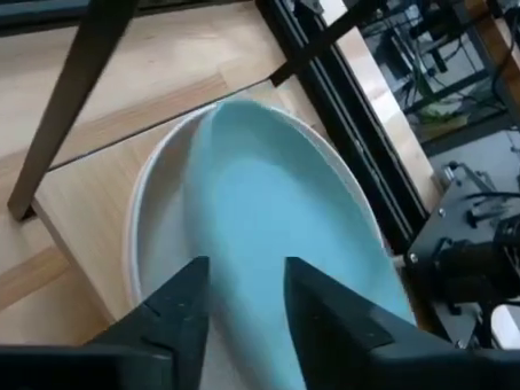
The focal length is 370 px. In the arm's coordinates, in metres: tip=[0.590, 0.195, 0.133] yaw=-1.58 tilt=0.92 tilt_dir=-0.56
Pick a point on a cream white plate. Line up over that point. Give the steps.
Cream white plate: pixel (150, 218)
Going straight down, the gripper lands at: (104, 318)
Offset right in the image ≈ -0.001 m
Offset up in the image ≈ 0.042 m
Image right, in the arm's axes = (cos(yaw), sin(yaw)) = (cos(-1.58), sin(-1.58)) = (-0.009, -1.000)
Image up, in the arm's axes = (-sin(yaw), cos(yaw)) = (1.000, -0.009)
Move = offset right × image right + offset up × image up = -0.001 × (-0.009, -1.000) + 0.042 × (1.000, -0.009) = (0.042, 0.001) m
Target = tip + move = (0.590, 0.195) + (0.042, 0.001) = (0.632, 0.196) m
Distance to move = √(0.042² + 0.001²) = 0.042 m
Lined up to begin with (within 0.02 m)? 0.042 ≥ 0.02, so no
